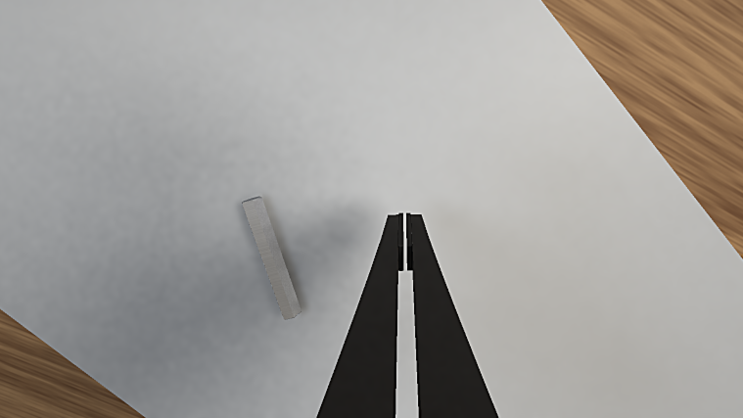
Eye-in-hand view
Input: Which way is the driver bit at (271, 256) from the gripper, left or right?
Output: Left.
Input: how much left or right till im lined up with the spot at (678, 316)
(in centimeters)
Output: 10.9 cm to the right.
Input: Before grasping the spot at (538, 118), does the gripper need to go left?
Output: No.
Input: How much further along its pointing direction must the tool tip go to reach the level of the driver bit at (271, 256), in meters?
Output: Approximately 0.015 m.
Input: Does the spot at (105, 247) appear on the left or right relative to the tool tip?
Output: Left.
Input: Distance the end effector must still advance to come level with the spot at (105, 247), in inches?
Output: Approximately 0.9 in.
